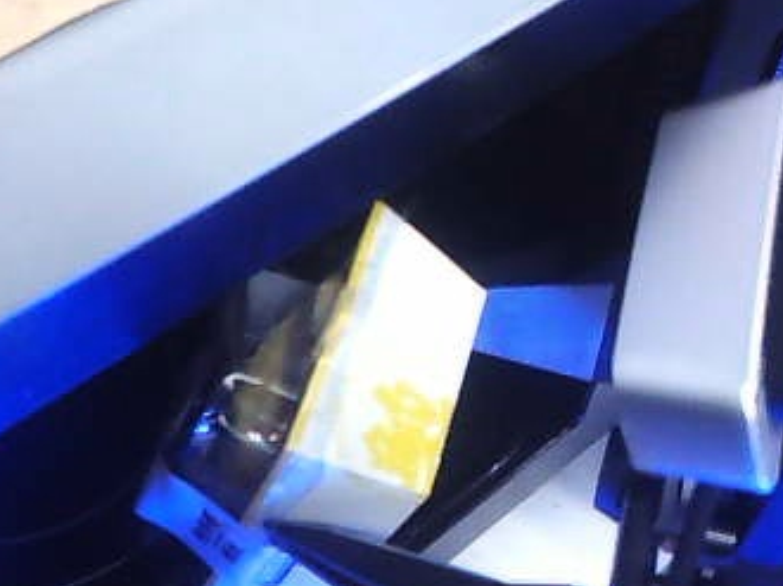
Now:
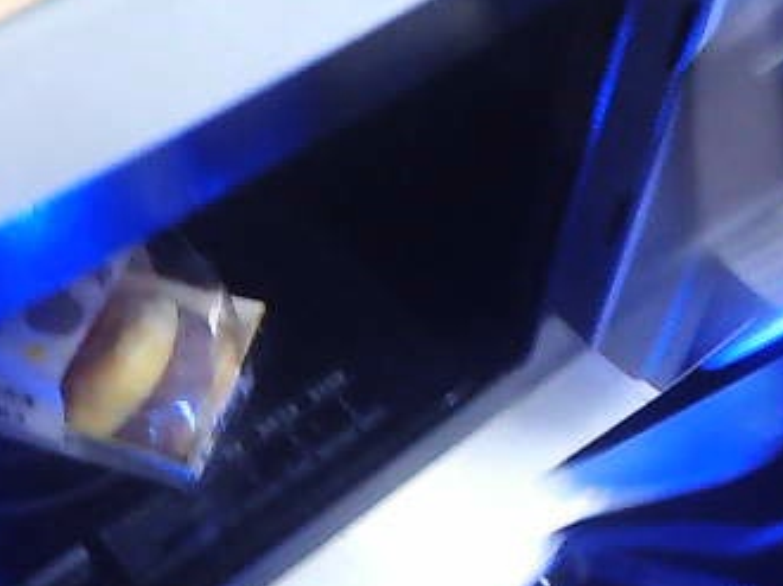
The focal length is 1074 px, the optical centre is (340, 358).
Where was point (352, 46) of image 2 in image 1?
[439, 82]
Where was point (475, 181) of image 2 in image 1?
[526, 229]
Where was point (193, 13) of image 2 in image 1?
[243, 44]
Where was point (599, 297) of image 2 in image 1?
hidden
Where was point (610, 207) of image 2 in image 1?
hidden
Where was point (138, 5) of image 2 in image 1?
[176, 36]
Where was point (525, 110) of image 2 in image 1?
[590, 150]
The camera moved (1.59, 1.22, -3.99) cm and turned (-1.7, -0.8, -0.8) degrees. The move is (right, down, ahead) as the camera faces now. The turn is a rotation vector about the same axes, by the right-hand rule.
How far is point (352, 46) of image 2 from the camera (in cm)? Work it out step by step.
Same point in image 1: (439, 82)
Lens distortion: small
With the camera's turn undone = (439, 82) rotated by (1.7, 0.8, 0.8) degrees = (459, 49)
Parallax in x = 459 − 352 = 107 px
Pixels from centre = 459 − 340 = 119 px
Depth = (focal length × move right − pixels from centre × move ahead) ÷ parallax = (1074 × 1.59 − 119 × (-3.99)) ÷ 107 = (1707.66 − (-474.81)) ÷ 107 = 2182.47 ÷ 107 = 20.4 cm
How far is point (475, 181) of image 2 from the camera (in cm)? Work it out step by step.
Same point in image 1: (526, 229)
Lens distortion: small
With the camera's turn undone = (526, 229) rotated by (1.7, 0.8, 0.8) degrees = (544, 199)
Parallax in x = 544 − 475 = 69 px
Pixels from centre = 544 − 340 = 204 px
Depth = (focal length × move right − pixels from centre × move ahead) ÷ parallax = (1074 × 1.59 − 204 × (-3.99)) ÷ 69 = (1707.66 − (-813.96)) ÷ 69 = 2521.62 ÷ 69 = 36.5 cm
